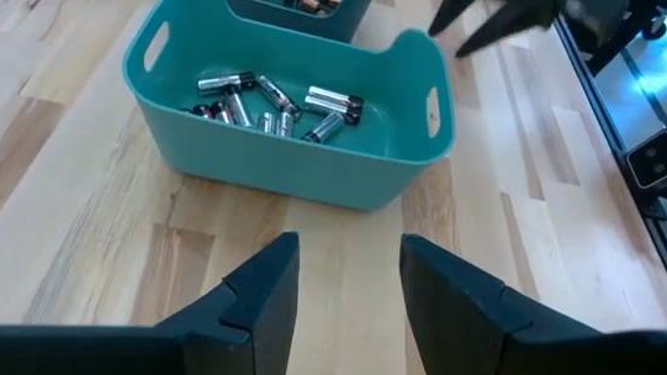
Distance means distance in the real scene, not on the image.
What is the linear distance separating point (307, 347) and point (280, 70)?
22.6 cm

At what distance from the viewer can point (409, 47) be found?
319mm

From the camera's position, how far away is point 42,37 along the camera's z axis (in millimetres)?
324

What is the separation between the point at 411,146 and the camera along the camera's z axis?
12.31 inches

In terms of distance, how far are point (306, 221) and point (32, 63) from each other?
254 millimetres

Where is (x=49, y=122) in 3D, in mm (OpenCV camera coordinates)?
(-207, -47, 280)

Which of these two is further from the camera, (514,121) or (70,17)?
(514,121)

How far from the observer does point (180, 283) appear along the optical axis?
239 mm

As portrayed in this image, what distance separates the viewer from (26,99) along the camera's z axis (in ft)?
0.937

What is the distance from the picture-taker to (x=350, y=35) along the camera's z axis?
368 mm

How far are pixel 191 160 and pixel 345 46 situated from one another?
159mm

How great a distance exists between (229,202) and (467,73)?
0.303 m

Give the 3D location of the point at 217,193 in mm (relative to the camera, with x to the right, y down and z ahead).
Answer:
(-82, 4, 280)

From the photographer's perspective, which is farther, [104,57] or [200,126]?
[104,57]

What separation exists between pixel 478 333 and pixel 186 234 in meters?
0.226

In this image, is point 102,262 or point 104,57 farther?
point 104,57

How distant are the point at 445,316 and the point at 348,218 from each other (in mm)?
217

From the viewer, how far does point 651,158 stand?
37.6 centimetres

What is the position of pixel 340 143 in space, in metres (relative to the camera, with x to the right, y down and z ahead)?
(0.006, -0.036, 0.331)

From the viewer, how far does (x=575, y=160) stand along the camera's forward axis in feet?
1.304

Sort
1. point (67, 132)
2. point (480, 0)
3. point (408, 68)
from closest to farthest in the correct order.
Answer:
point (67, 132), point (408, 68), point (480, 0)

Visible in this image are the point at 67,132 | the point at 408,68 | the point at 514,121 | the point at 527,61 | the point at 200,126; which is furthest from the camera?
the point at 527,61

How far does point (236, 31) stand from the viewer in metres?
0.322
